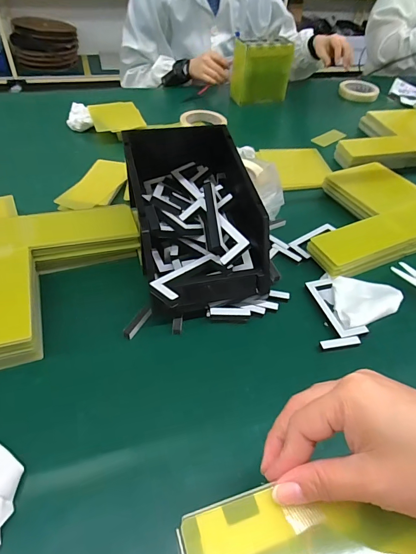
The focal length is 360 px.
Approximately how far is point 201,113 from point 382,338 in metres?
0.654

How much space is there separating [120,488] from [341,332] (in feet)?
0.995

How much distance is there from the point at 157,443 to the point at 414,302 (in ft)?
1.271

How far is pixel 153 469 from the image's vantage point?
1.115 ft

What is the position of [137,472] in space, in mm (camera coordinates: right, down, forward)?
(-66, 184, 337)

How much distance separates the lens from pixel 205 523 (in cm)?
19.4

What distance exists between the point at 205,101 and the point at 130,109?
287 millimetres

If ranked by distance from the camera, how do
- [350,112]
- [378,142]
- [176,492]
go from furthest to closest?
1. [350,112]
2. [378,142]
3. [176,492]

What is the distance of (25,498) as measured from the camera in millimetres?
316

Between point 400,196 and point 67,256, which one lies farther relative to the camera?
point 400,196

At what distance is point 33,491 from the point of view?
1.052 feet

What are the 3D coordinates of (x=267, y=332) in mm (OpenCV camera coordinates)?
(78, 73, 467)

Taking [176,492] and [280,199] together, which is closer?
[176,492]

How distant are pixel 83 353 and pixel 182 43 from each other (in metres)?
0.964

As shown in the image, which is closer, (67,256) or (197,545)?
(197,545)

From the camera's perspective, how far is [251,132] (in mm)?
1036

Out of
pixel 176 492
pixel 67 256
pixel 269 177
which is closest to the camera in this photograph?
pixel 176 492

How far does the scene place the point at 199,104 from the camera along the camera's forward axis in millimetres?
1069

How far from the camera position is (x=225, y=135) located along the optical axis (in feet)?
1.686

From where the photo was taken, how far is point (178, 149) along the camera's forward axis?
0.568 meters

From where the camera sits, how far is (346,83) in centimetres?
106.3

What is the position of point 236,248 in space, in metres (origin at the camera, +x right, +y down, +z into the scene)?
(0.034, -0.034, 0.432)

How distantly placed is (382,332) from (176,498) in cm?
31.6
